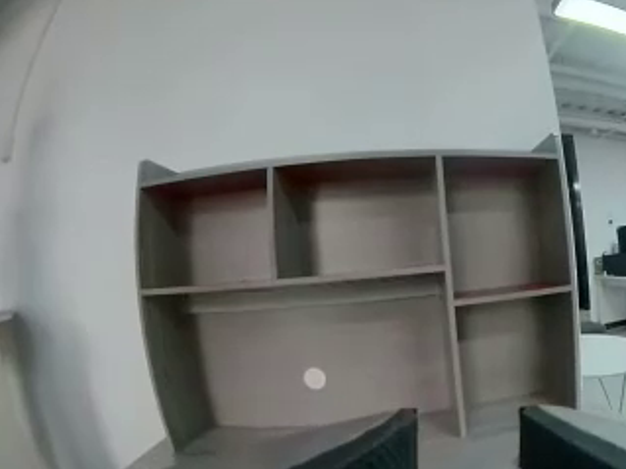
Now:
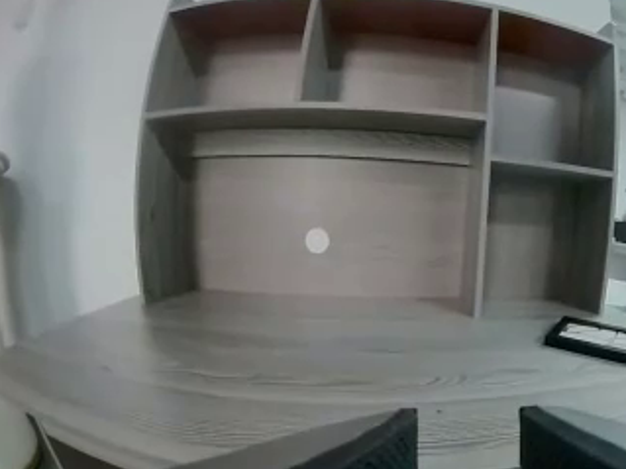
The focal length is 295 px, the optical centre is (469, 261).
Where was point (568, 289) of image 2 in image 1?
[545, 387]
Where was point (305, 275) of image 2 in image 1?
[309, 408]
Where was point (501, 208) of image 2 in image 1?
[474, 326]
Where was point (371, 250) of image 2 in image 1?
[363, 381]
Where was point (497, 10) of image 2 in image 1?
[440, 156]
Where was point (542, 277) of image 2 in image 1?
[521, 379]
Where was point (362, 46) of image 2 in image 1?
[324, 194]
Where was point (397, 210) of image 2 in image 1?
[380, 344]
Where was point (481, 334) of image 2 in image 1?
[464, 461]
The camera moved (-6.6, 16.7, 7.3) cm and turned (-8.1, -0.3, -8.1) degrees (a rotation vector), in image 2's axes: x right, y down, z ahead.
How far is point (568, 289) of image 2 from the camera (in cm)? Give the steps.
In image 1: (545, 387)
Lens distortion: too large to triangulate
Depth by eye ≈ 65.8 cm
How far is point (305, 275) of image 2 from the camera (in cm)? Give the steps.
In image 1: (309, 408)
Lens distortion: too large to triangulate
Depth by eye ≈ 55.2 cm
